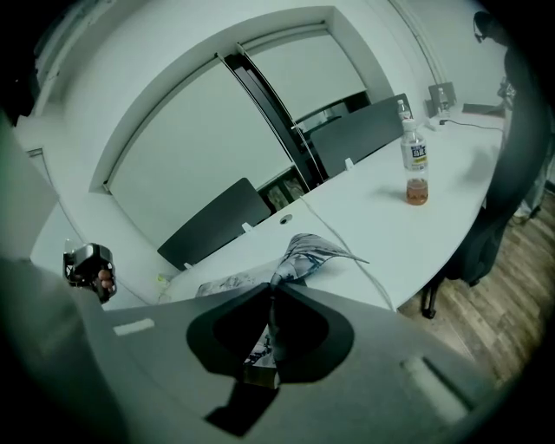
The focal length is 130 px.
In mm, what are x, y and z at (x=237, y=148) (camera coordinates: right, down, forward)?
(-213, -404, 682)

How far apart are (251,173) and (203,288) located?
26.11 inches

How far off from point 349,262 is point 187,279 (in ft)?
2.866

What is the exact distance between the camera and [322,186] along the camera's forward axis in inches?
24.77

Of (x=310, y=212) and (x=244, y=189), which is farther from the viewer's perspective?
(x=244, y=189)

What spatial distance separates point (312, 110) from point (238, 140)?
506 mm

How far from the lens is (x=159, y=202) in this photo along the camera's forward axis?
0.740m

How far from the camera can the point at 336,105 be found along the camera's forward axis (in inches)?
27.64

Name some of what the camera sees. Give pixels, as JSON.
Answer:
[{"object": "bottle", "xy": [415, 161]}]

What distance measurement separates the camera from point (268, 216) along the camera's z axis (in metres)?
0.693

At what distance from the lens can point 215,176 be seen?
730mm

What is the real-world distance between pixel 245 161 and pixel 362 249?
71.1 centimetres

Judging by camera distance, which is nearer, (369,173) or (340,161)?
(369,173)

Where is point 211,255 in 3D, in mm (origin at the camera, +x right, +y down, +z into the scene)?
(-395, 223, 759)

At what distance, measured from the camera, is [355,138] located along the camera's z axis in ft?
1.766

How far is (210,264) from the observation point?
0.683 m

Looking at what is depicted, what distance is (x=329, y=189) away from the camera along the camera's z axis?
22.73 inches

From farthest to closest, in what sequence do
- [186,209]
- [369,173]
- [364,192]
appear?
[186,209] > [369,173] > [364,192]
